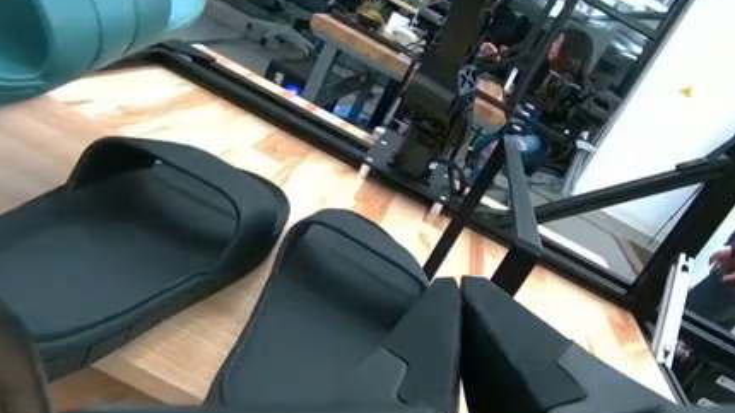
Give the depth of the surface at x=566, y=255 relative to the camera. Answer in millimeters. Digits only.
792
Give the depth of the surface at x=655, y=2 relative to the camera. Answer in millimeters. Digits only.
4039
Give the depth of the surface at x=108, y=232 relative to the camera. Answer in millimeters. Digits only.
282
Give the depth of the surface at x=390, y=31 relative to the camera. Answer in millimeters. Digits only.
2335
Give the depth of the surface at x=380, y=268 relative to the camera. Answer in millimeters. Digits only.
323
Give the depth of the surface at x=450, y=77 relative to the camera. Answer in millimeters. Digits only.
671
